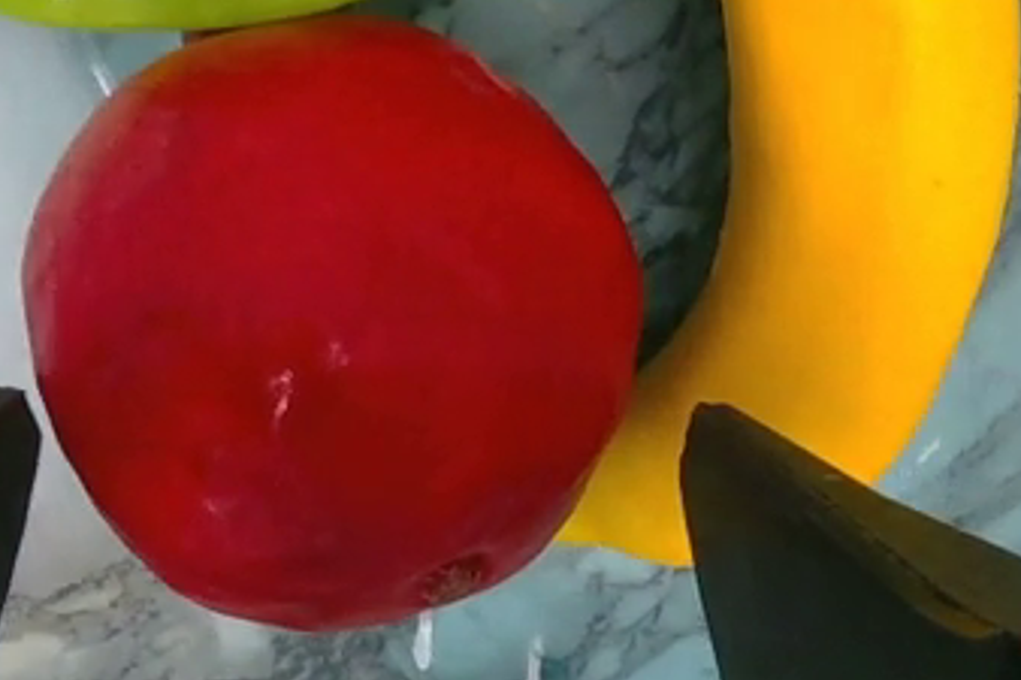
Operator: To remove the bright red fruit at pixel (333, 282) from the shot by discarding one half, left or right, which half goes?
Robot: left
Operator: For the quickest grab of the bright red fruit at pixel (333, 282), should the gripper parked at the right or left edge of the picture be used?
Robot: left
